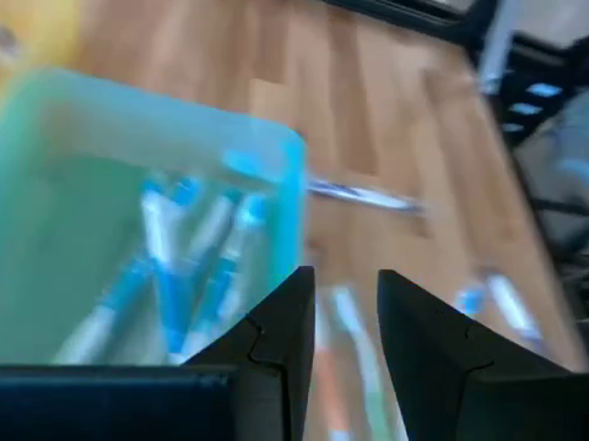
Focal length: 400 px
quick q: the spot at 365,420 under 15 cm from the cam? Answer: No
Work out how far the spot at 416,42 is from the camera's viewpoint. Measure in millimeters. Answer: 577 mm
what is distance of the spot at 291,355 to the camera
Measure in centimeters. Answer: 6.5 cm
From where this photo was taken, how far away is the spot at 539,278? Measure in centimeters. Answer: 38.6 cm
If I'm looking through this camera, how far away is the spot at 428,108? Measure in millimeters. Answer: 492 mm
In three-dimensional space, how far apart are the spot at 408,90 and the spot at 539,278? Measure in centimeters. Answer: 27.2 cm
